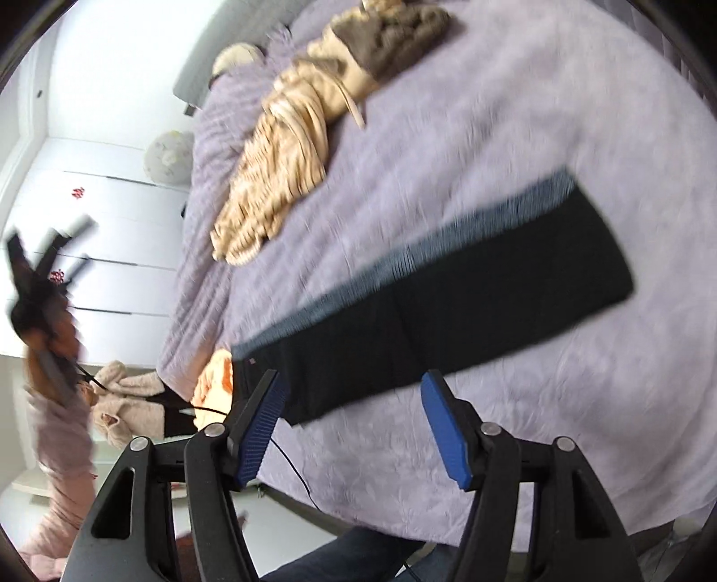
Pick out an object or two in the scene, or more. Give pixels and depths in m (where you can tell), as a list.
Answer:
- lavender bed cover [556,127]: 0.201 m
- black pants [448,305]: 0.293 m
- thin cable [296,470]

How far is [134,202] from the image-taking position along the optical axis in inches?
64.40

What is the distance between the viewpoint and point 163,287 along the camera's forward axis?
1.800 metres

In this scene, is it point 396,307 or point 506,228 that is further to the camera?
point 396,307

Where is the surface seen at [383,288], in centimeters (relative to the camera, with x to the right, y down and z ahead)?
(4.0, -2.1, 36.0)

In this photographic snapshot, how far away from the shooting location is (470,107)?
0.864ft

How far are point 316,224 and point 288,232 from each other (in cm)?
11.1

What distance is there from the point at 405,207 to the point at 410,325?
0.503ft

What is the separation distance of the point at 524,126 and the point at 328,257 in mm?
362

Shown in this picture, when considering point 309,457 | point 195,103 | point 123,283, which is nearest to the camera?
point 309,457

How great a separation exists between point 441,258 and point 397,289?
0.071m

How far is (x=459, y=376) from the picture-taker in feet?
0.904

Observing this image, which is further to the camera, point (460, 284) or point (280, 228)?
point (280, 228)

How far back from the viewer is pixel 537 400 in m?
0.207

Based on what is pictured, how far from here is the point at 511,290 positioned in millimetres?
243

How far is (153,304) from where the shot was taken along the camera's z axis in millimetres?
1728

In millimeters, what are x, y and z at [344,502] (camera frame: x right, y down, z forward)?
(-14, 322, 364)

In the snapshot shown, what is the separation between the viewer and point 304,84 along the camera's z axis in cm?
47.2
